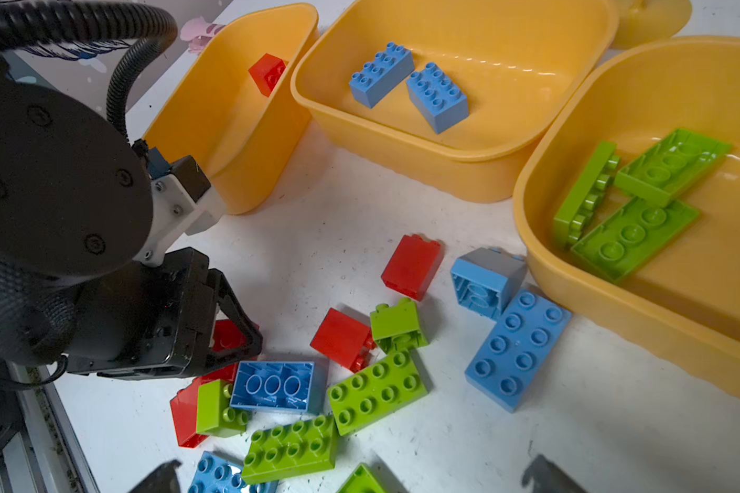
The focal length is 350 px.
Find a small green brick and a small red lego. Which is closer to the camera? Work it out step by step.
Small green brick: at (293, 450), depth ≈ 22.8 cm
Small red lego: at (416, 260), depth ≈ 26.2 cm
Depths: 22.8 < 26.2
Closer: small green brick
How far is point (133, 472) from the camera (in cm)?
28.7
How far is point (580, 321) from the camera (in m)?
0.220
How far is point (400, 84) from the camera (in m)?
0.375
